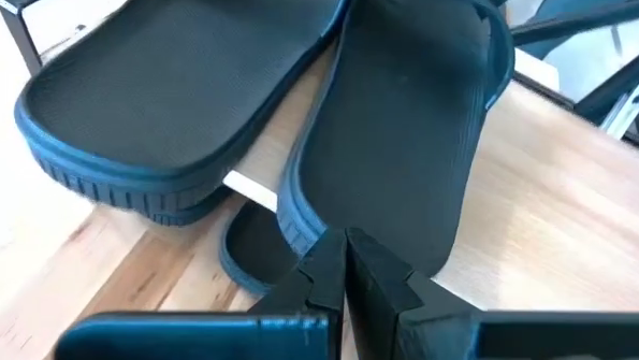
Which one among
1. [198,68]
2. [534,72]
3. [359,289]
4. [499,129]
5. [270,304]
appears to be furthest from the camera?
[534,72]

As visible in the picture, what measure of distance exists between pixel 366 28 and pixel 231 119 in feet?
0.395

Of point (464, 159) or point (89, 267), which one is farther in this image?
point (89, 267)

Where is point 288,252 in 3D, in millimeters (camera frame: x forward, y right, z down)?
(279, -25, 58)

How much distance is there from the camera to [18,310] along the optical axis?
9.12 inches

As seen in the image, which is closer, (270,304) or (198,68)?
(270,304)

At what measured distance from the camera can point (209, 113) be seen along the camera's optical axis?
0.553 feet

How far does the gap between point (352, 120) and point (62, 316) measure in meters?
0.237

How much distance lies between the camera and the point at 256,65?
7.56 inches

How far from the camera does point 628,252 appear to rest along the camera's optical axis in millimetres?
217

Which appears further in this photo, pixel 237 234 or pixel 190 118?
pixel 237 234

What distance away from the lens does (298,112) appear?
19.4 cm

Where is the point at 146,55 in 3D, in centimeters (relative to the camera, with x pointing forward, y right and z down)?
(17.6, -8.8, -6.4)

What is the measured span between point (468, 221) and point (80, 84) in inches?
8.11

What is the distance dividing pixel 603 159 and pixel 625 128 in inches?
9.88

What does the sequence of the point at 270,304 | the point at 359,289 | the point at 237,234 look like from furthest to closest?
1. the point at 237,234
2. the point at 359,289
3. the point at 270,304

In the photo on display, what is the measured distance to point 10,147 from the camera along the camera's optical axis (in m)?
0.287

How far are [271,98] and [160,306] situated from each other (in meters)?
0.180

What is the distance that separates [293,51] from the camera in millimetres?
203

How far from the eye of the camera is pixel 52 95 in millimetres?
151

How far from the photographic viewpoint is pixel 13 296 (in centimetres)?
23.5

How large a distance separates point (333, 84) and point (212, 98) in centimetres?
6.7

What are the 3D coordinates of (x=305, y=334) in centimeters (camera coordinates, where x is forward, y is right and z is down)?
(3.4, -0.1, 1.5)
